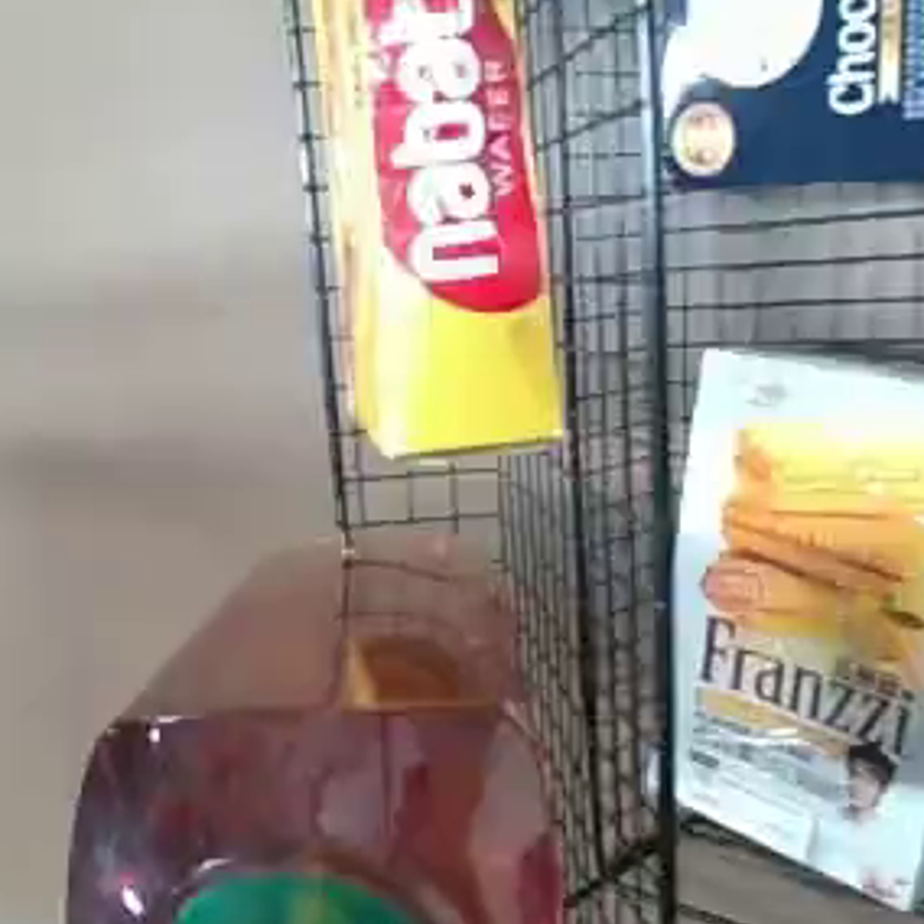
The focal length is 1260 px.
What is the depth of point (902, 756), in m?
0.369
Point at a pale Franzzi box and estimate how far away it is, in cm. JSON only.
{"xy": [863, 502], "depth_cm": 36.1}
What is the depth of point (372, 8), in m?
0.225
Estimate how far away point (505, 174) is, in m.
0.232
